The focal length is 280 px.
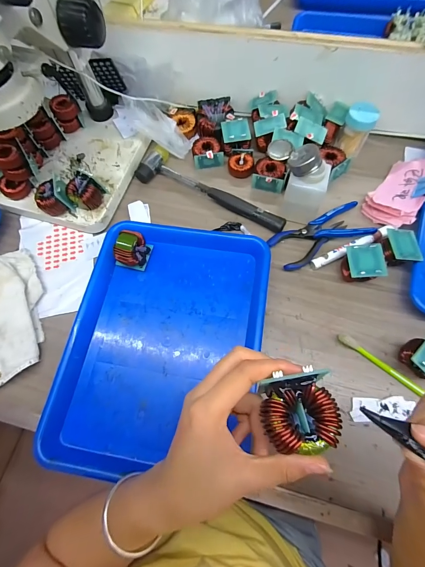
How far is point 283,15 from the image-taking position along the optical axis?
70.3 centimetres

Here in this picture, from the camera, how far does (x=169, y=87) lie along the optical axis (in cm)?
51.1

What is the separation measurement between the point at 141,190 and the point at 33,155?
0.18m

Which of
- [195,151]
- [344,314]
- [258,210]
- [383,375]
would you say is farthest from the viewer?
[195,151]

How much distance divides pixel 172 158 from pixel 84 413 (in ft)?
1.42

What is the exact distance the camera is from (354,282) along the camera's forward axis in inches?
15.89

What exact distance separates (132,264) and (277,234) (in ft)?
0.73

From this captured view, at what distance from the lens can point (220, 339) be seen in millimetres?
381

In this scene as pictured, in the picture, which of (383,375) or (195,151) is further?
(195,151)

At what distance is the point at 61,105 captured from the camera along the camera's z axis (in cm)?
47.8

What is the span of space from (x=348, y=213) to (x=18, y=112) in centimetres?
46.4

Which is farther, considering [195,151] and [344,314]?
[195,151]

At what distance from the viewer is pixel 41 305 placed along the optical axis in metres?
0.42

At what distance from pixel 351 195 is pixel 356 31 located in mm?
432

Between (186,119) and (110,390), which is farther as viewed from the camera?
(186,119)

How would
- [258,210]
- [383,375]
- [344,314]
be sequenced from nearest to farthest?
[383,375], [344,314], [258,210]

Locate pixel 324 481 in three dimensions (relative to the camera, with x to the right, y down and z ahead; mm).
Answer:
(130, 230, 325)

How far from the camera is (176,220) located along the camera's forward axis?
0.46 m

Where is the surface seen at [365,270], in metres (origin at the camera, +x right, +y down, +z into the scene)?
(0.199, -0.017, 0.363)

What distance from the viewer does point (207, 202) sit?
18.54 inches

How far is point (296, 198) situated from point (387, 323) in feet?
0.70

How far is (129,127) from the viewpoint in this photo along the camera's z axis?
0.50 metres

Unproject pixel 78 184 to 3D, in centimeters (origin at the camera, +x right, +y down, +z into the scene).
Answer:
(-20.1, -14.8, 41.9)
